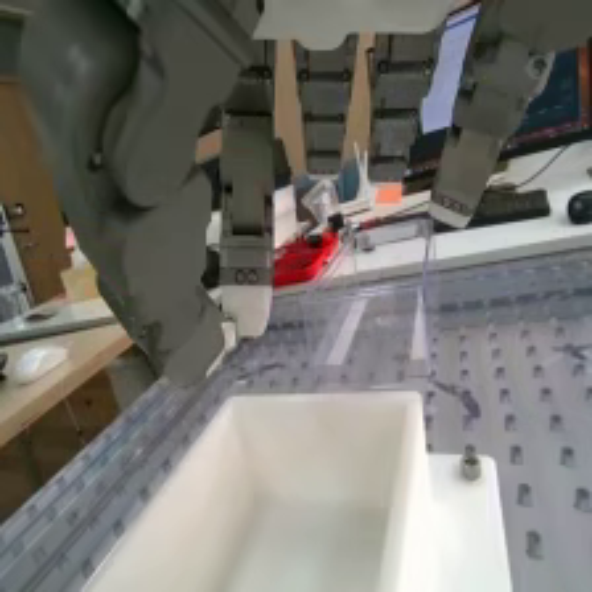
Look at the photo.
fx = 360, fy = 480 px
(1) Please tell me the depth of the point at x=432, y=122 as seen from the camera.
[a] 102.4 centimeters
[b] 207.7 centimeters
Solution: a
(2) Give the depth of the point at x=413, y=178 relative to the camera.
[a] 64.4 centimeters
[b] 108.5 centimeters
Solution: b
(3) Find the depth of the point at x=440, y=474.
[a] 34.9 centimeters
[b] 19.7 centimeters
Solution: b
